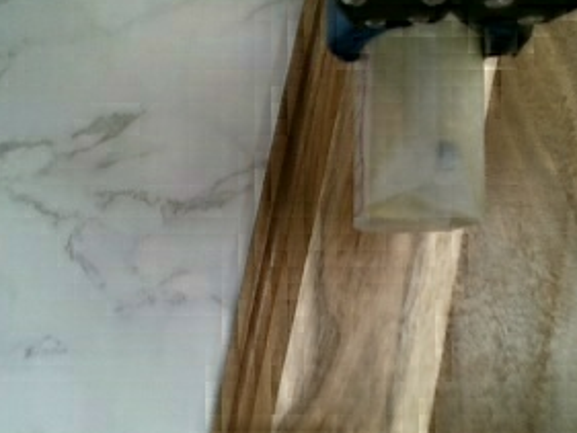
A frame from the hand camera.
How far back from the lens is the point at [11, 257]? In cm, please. 32.0
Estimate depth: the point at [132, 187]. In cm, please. 31.4
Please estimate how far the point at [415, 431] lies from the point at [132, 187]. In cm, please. 17.4
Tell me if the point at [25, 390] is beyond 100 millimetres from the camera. yep
